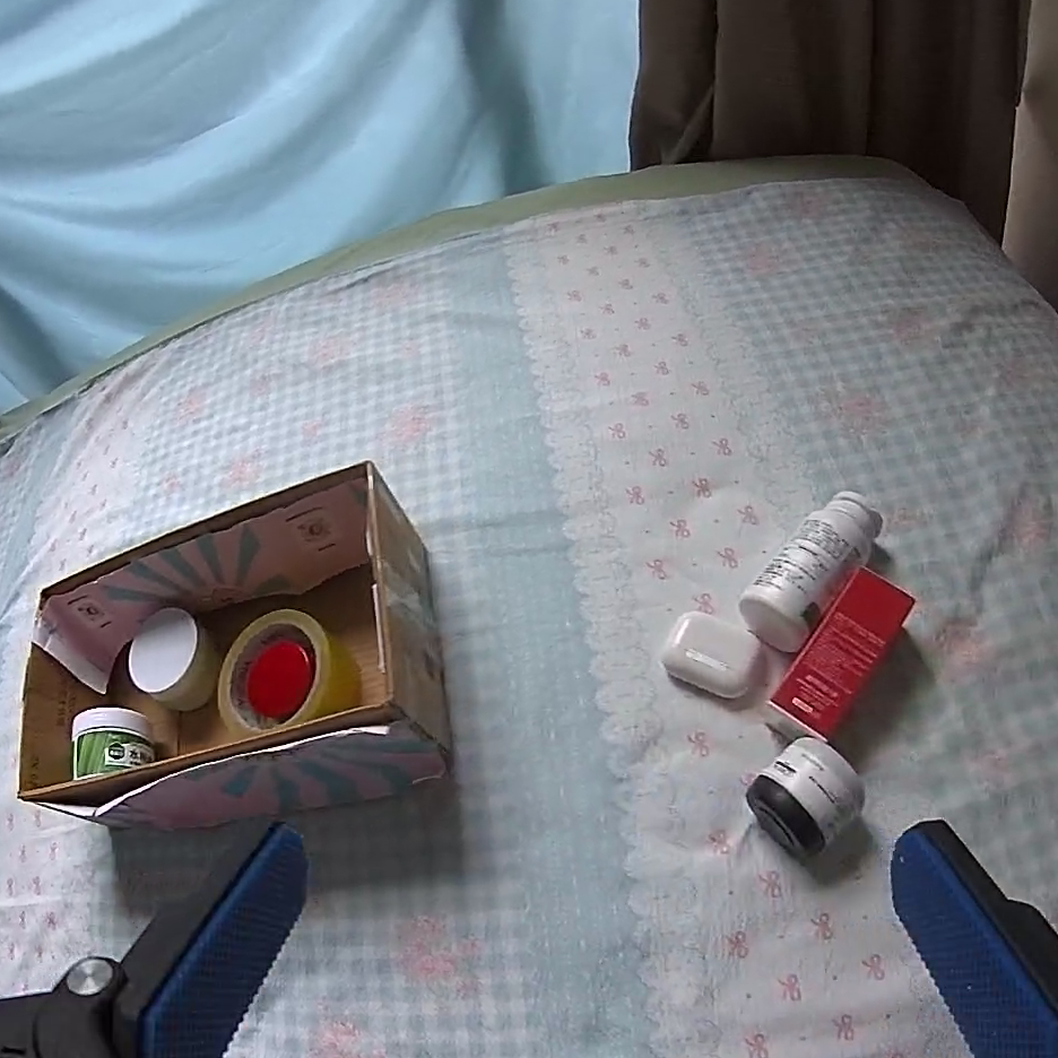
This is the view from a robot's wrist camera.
Toward which side of the frame must the yellow tape roll be moved to get to the cardboard box seen at (866, 614)? Say left or right. -> right
Where is the cardboard box seen at (866, 614) relative to the white lid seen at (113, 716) in the image, left or right? -> right
Looking at the picture, would you say the white bottle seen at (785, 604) is left or right of the yellow tape roll? -> right
Is the white bottle too wide to grasp if the fingers open to 3 inches? -> No
